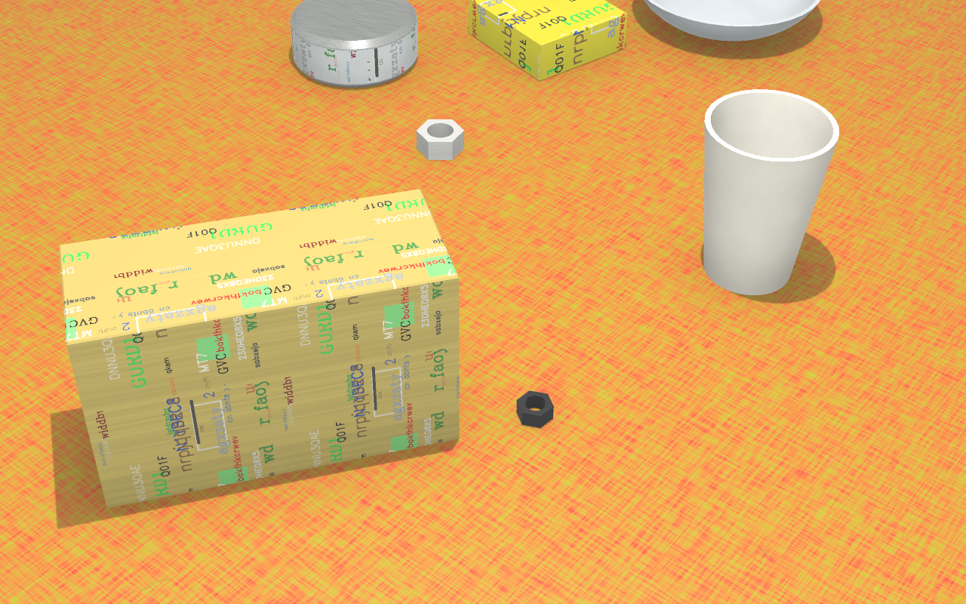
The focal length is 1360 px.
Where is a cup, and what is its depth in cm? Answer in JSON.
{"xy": [761, 189], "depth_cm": 69.0}
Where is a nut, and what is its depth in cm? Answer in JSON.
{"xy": [440, 139], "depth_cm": 83.5}
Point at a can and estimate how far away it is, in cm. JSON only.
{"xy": [354, 41], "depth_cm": 88.3}
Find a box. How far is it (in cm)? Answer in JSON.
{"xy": [549, 32], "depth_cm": 90.9}
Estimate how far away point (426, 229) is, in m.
0.619
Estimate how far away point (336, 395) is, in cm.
61.7
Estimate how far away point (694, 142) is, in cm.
86.0
